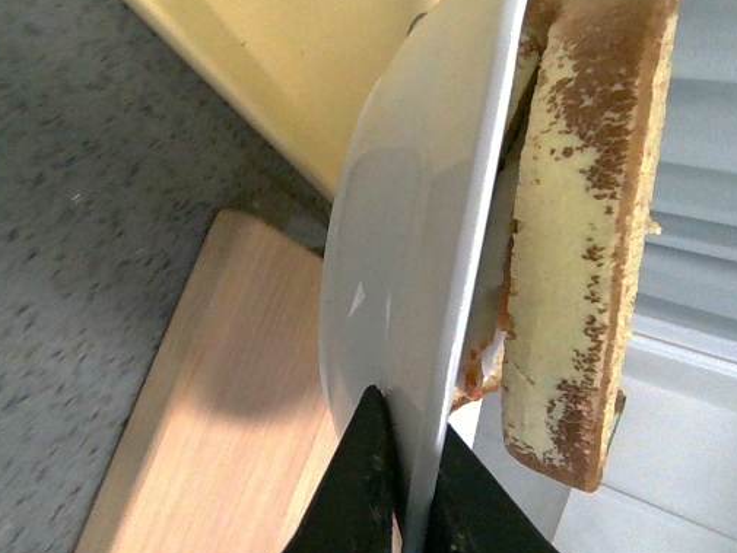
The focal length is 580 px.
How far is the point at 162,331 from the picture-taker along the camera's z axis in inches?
6.91

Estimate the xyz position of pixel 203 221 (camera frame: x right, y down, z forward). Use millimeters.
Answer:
(-52, -17, 181)

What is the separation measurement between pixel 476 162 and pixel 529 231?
0.131 feet

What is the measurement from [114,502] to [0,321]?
0.215 ft

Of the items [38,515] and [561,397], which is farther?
[38,515]

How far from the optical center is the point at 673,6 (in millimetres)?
101

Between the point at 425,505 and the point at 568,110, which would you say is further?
the point at 568,110

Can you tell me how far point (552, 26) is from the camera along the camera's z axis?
0.107 m

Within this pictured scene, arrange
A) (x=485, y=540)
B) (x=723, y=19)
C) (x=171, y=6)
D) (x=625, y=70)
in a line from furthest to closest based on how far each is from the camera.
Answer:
(x=723, y=19) → (x=171, y=6) → (x=625, y=70) → (x=485, y=540)

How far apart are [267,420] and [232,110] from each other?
4.31 inches

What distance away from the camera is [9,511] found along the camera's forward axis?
0.470 ft

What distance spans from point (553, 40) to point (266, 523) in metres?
0.198

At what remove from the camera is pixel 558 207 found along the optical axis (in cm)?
10.4

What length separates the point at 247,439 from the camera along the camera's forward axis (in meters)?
0.203

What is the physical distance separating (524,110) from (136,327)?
12.1 cm

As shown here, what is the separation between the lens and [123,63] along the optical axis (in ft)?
0.480

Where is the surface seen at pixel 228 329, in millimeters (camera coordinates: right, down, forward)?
(-45, 17, 184)

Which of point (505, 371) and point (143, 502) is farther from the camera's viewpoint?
point (143, 502)

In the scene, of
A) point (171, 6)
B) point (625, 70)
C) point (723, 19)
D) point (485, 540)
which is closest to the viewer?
point (485, 540)

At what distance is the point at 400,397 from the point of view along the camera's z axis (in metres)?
0.085

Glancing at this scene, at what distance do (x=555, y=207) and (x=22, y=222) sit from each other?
11.7cm

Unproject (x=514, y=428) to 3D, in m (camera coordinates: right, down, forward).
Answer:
(0.030, 0.031, 0.120)

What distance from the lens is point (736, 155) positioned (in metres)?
0.588
